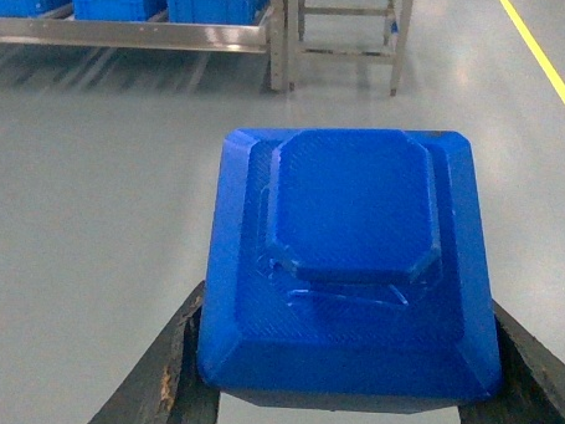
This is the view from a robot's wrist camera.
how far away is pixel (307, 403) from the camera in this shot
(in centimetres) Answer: ~8.0cm
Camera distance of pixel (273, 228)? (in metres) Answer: ~0.075m
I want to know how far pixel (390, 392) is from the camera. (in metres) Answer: ~0.076m
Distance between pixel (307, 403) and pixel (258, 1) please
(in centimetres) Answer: ~215.4cm
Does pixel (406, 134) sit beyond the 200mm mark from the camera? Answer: no
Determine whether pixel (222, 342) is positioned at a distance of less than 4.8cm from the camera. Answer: no
